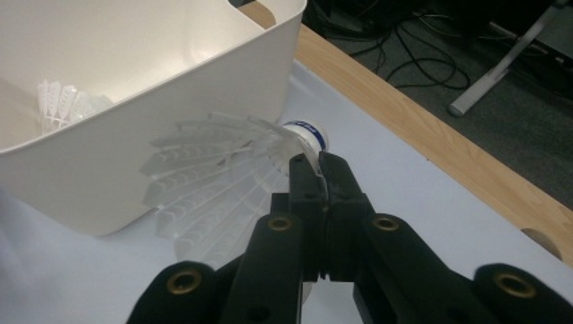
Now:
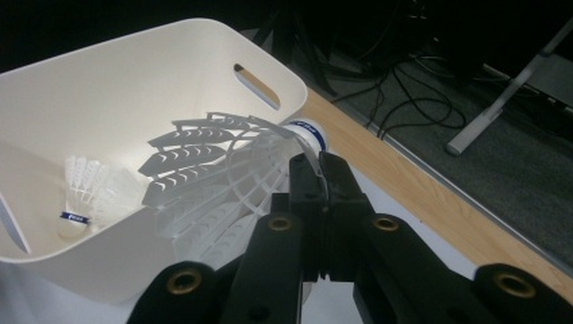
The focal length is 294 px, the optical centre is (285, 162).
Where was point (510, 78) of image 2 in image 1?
[517, 37]
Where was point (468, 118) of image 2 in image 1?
[472, 78]
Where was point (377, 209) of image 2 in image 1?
[381, 147]
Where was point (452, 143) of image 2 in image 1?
[454, 104]
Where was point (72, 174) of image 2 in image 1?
[46, 101]
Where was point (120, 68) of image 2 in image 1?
out of view
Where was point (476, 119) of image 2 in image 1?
[480, 79]
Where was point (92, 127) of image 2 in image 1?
[66, 52]
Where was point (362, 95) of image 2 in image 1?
[363, 55]
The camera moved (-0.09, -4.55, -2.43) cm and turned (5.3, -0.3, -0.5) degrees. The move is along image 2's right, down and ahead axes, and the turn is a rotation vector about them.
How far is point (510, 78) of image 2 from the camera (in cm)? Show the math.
Same point in image 1: (517, 37)
Lens distortion: small
With the camera's turn undone = (517, 37) rotated by (-5.3, 0.3, 0.5) degrees = (513, 69)
Disparity in y = 69 − 78 = -9 px, too small to triangulate
Estimated depth ≈ 173.3 cm
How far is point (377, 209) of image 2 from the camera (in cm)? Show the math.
Same point in image 1: (381, 147)
Lens distortion: small
With the camera's turn undone = (381, 147) rotated by (-5.3, 0.3, 0.5) degrees = (383, 175)
Disparity in y = 175 − 209 = -34 px
Pixels from centre = 175 − 162 = 13 px
Depth = (focal length × move down − pixels from centre × move ahead) ÷ disparity = (294 × (-4.55) − 13 × (-2.43)) ÷ (-34) = (-1337.7 − (-31.59)) ÷ (-34) = -1306.11 ÷ (-34) = 38.4 cm
